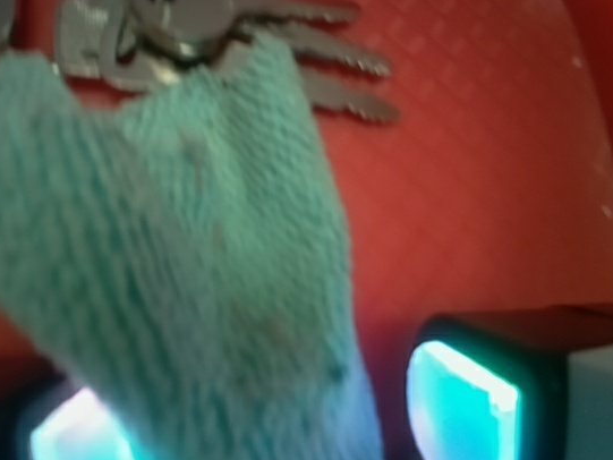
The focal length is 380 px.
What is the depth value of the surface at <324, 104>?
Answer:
Close to 7.9 cm.
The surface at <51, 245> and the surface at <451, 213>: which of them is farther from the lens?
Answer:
The surface at <451, 213>, it's more distant.
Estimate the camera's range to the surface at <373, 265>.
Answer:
It's roughly 8.0 cm from the lens.
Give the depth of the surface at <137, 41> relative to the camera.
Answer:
The camera is 6.6 cm from the surface at <137, 41>.
